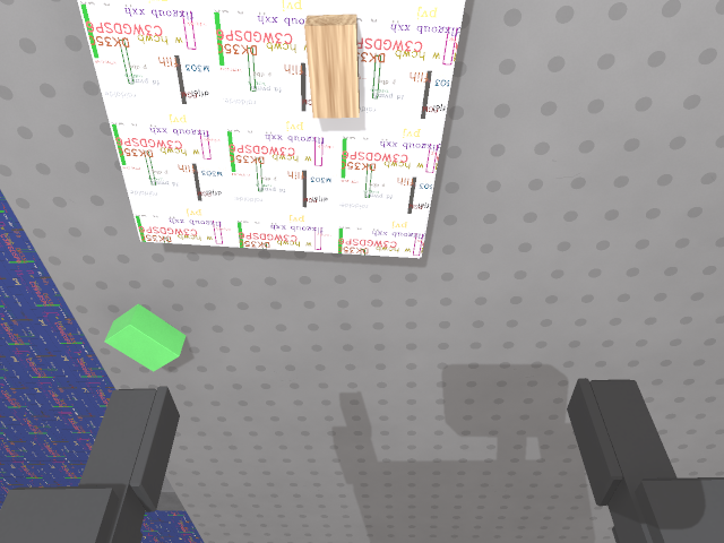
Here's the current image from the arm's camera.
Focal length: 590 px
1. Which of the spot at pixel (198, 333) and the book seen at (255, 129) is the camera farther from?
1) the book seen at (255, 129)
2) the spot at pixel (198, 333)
2)
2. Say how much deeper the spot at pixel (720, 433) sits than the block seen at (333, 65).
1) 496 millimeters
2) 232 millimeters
2)
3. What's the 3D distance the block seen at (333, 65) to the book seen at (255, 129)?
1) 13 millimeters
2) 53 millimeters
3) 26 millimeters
2)
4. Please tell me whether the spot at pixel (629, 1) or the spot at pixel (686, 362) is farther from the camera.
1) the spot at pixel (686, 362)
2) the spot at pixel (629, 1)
1)
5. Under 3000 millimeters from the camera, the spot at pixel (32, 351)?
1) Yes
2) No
1)
